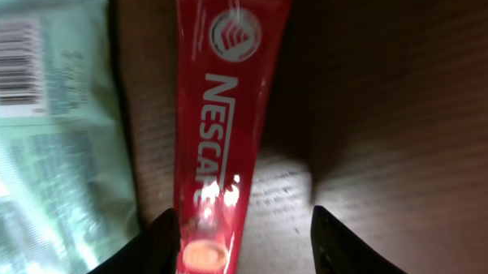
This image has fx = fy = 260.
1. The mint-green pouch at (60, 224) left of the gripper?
yep
